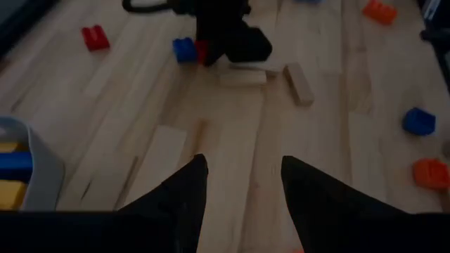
**Question:** From the camera's perspective, if the gripper moves sideways to knock the pale wooden block at pixel 300,90 aside, is the gripper side closest to the pale wooden block at pixel 300,90 its right or left?
**Answer:** right

**Question:** A rangefinder aimed at the yellow brick at pixel 13,188 accidentally measured the pale wooden block at pixel 300,90 instead. Is the resulting reading for the yellow brick at pixel 13,188 too high or too low?
**Answer:** too high

**Question:** Reading the camera's view from left to right, is the gripper reached after the orange block at pixel 432,178?
**Answer:** no

**Question:** In the camera view, which side of the yellow brick at pixel 13,188, left or right, faces away from the gripper?
**Answer:** left

**Question:** If the robot kept only the left half of the image, would the yellow brick at pixel 13,188 still be visible?
**Answer:** yes

**Question:** Tearing strips off a print of this image starting at its bottom, which of the orange block at pixel 432,178 or the pale wooden block at pixel 300,90 is torn away first?
**Answer:** the orange block

